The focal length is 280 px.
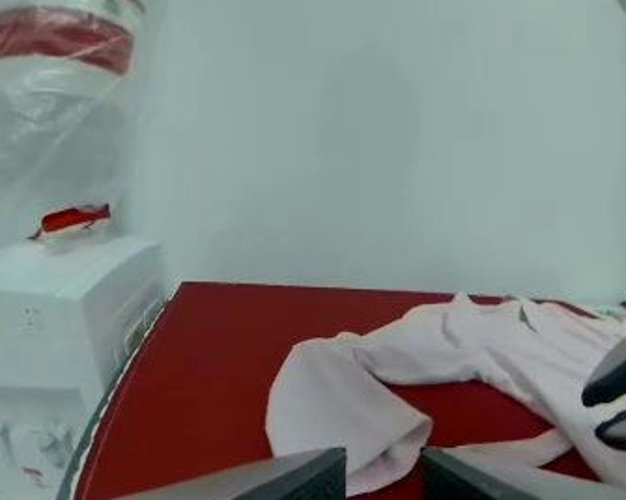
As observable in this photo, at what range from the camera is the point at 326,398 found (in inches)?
8.03

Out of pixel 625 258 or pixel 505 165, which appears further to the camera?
pixel 625 258

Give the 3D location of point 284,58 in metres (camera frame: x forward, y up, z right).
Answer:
(0.502, 0.352, -0.064)

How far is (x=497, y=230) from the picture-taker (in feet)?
2.149

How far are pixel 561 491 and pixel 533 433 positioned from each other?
213 millimetres

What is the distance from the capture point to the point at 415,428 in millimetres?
170

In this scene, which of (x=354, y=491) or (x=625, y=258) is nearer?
(x=354, y=491)

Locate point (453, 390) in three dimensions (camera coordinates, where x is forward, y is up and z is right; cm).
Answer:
(24.1, -14.4, 14.2)

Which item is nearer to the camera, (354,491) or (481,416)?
(354,491)

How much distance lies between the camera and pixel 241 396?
0.230 metres

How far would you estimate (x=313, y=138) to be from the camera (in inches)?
21.18

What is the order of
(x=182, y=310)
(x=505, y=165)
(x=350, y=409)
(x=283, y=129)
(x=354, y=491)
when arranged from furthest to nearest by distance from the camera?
(x=505, y=165) → (x=283, y=129) → (x=182, y=310) → (x=350, y=409) → (x=354, y=491)

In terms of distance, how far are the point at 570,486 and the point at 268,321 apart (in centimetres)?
38.1

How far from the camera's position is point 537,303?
0.708 m

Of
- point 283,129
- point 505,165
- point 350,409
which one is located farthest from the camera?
point 505,165

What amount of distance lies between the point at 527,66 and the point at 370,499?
0.969 meters

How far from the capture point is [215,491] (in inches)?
2.62

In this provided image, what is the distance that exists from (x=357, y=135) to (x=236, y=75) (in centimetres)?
24.6

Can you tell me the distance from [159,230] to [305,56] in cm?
40.4

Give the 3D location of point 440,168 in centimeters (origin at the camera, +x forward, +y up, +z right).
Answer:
(59.6, 19.3, 27.5)

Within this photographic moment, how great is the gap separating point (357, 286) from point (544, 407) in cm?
44.2

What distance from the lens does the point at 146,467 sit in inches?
5.76

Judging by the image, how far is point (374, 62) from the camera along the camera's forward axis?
1.739 ft
